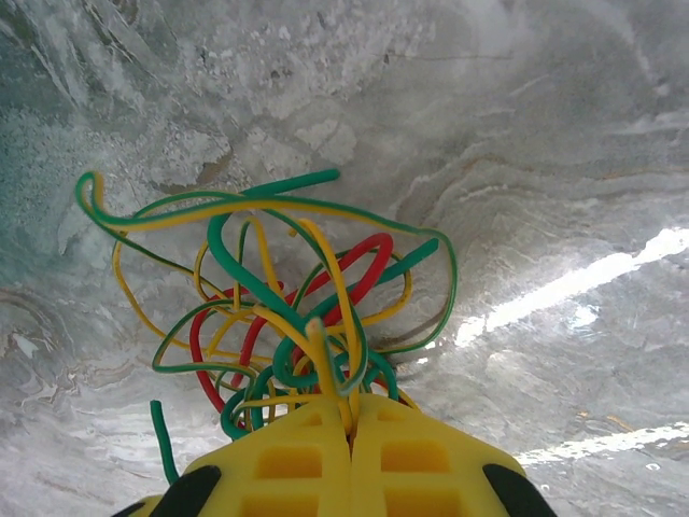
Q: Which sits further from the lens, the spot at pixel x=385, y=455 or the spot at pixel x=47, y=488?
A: The spot at pixel x=47, y=488.
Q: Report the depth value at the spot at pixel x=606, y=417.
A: 117 mm.
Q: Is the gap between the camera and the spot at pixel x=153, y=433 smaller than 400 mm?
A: Yes.
